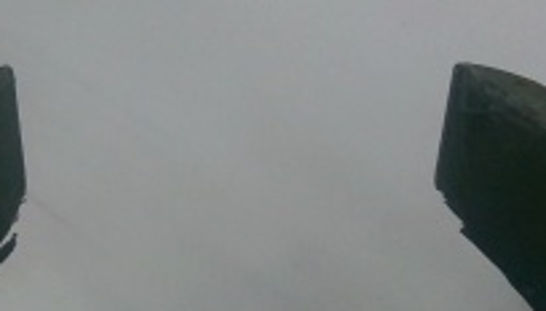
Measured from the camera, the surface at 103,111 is 24.7 cm away.
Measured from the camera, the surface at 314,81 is 26.9 cm away.
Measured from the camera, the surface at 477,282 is 21.1 cm away.
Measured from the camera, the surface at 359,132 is 25.1 cm away.
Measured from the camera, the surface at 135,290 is 19.6 cm away.
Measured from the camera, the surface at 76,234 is 20.7 cm away.
